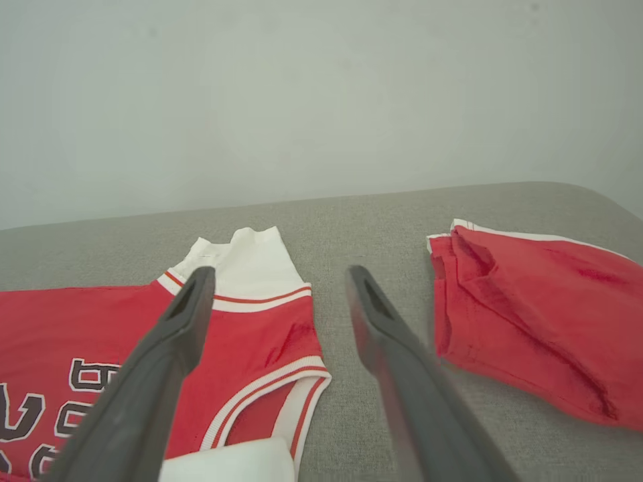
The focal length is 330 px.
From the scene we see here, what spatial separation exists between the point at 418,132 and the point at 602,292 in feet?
1.297

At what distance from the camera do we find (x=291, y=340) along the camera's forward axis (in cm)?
24.8

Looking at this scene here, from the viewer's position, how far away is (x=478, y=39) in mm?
488

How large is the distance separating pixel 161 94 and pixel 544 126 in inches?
24.98

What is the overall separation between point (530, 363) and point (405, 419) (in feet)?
0.573

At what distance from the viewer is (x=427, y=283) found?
0.295 m

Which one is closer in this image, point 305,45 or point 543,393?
point 543,393

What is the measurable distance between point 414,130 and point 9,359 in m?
0.599

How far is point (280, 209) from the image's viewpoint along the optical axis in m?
0.440

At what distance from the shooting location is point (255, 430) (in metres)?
0.206

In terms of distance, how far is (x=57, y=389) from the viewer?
0.762ft

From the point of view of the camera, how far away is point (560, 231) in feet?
1.173

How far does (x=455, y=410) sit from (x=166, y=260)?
0.352 meters

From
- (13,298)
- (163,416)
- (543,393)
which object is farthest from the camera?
(13,298)

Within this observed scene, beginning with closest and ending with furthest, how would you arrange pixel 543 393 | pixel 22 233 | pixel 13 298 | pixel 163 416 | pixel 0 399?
pixel 163 416
pixel 543 393
pixel 0 399
pixel 13 298
pixel 22 233

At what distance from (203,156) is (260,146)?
11.1cm

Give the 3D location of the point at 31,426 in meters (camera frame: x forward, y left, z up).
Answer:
(0.212, 0.209, -0.135)

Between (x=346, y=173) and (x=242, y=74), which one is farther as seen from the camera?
(x=346, y=173)

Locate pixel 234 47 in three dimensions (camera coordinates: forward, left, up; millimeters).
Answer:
(494, 135, 300)

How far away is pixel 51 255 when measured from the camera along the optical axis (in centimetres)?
39.2

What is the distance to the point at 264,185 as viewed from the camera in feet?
2.049

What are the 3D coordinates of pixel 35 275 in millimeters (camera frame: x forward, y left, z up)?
(358, 343, -42)

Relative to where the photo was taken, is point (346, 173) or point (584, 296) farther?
point (346, 173)
